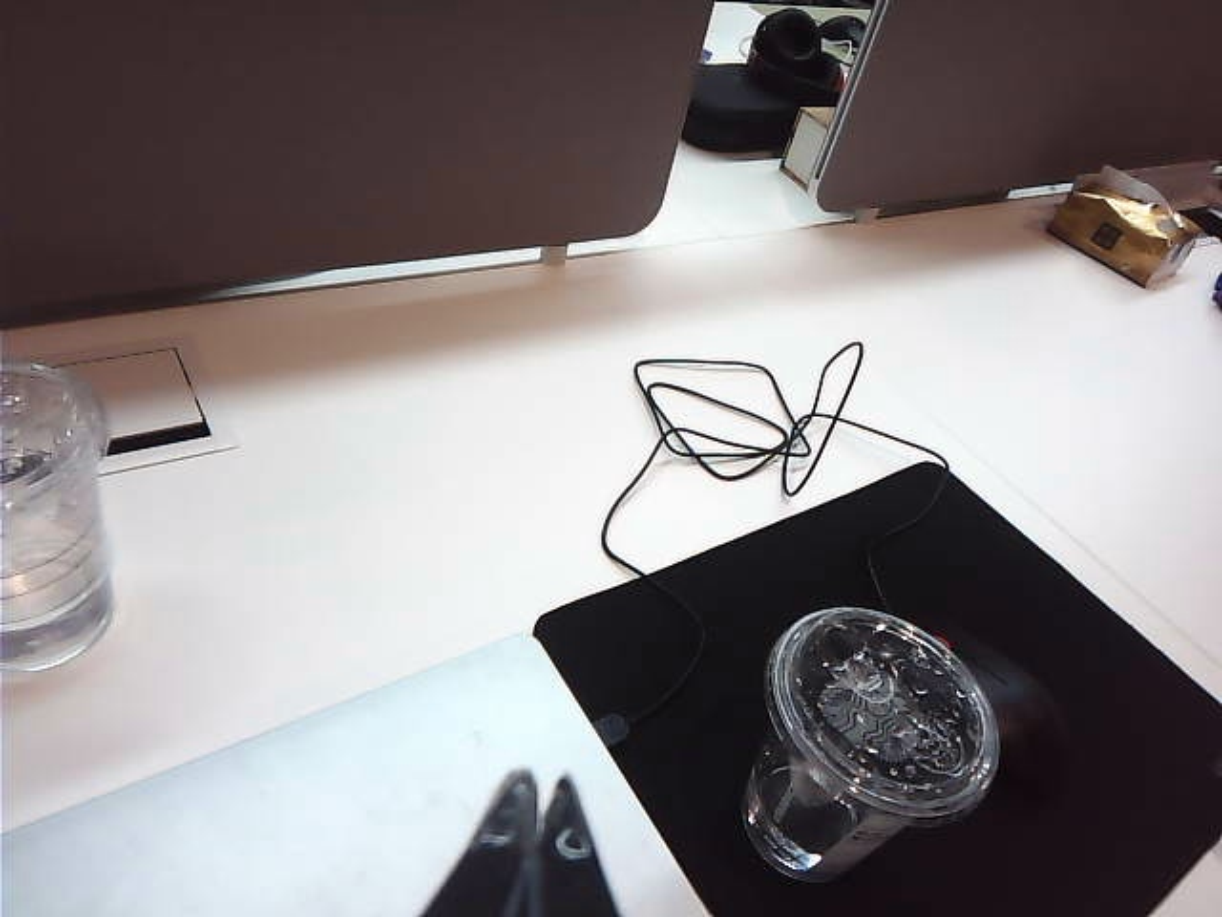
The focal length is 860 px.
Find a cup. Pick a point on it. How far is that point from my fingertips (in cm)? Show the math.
Where the fingertips would meet: pixel (542, 808), depth ≈ 9.5 cm
Cup: pixel (881, 746), depth ≈ 34.3 cm
Forward = object depth − fingertip depth = 34.3 − 9.5 = 24.8 cm
Right of the fingertips ≈ 10.9 cm
Down from the fingertips ≈ 7.4 cm
Total distance = √(forward² + right² + down²) = √(24.8² + 10.9² + 7.4²) = 28.1 cm
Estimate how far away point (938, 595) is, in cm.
56.4
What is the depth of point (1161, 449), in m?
0.759
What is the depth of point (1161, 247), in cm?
98.9
